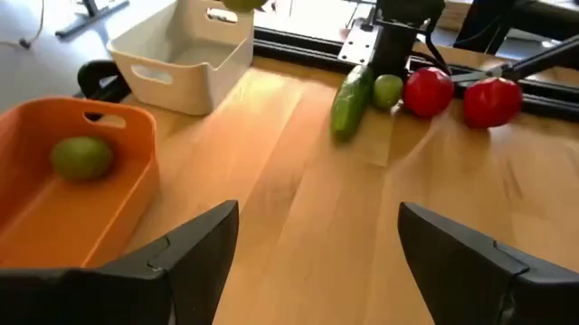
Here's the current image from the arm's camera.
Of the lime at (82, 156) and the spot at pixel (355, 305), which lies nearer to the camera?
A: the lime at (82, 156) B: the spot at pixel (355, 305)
B: the spot at pixel (355, 305)
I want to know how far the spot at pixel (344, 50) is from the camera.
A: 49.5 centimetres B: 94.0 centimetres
A: 49.5 centimetres
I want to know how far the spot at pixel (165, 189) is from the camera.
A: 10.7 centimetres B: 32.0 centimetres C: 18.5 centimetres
B: 32.0 centimetres
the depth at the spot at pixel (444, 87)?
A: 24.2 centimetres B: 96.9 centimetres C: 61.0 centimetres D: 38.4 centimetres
D: 38.4 centimetres
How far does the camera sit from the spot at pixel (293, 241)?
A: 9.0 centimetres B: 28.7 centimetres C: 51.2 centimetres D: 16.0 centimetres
B: 28.7 centimetres
